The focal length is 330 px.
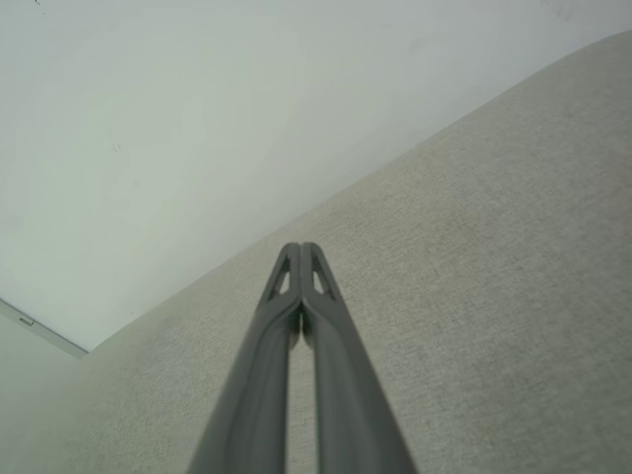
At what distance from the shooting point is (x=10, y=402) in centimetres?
75.2

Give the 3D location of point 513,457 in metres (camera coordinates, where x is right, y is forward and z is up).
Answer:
(0.088, 0.145, -0.099)

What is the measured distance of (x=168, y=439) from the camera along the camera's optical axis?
0.274 m

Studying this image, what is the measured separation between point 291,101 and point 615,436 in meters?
0.568

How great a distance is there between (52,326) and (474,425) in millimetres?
1160

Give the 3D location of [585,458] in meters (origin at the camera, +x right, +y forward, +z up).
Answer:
(0.111, 0.132, -0.091)

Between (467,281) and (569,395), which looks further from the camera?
(467,281)

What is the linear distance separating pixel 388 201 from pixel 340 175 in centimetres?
31.0

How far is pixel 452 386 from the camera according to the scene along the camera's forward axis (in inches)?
7.00

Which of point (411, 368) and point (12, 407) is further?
point (12, 407)

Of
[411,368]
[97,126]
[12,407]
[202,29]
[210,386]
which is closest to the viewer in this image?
[411,368]

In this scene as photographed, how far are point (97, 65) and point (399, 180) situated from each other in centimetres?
55.0

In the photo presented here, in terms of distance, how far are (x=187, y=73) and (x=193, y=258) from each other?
40.7 centimetres

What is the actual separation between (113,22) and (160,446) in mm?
610

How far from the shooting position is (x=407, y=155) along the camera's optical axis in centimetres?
41.9

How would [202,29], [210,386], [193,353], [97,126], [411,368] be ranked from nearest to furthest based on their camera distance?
[411,368]
[210,386]
[193,353]
[202,29]
[97,126]

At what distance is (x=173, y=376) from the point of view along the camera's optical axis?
0.341 meters

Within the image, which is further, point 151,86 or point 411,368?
point 151,86

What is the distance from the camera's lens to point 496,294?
201 millimetres

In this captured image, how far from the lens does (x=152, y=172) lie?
2.081 ft

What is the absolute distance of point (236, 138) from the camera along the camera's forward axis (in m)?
0.600

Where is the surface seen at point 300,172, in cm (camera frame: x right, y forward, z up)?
(-3.2, 64.0, 12.9)

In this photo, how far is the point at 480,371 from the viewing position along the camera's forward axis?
0.578 ft
